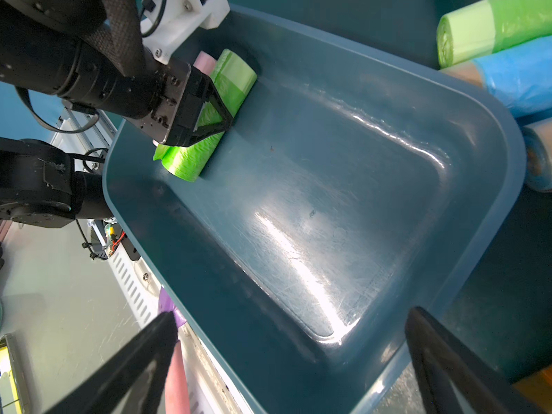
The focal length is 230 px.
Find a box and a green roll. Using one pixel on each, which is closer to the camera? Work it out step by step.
Box: pixel (511, 148), depth: about 12.8 cm
Green roll: pixel (186, 159), depth: about 26.7 cm
Depths: 12.8 < 26.7
Answer: box
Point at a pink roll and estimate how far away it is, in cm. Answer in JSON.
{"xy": [204, 59], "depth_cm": 28.7}
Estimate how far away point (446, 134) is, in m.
0.18
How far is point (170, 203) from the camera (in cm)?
32.1
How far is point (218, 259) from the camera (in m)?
0.27
